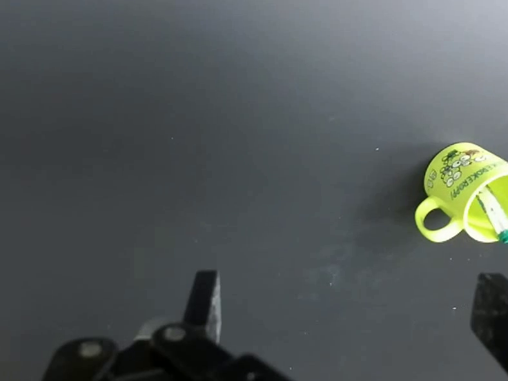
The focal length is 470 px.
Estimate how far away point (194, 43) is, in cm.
46.5
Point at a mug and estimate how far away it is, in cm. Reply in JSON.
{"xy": [454, 170], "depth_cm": 54.1}
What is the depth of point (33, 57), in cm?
44.5
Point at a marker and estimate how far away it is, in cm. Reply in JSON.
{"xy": [498, 214], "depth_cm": 52.6}
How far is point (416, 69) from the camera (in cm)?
52.1
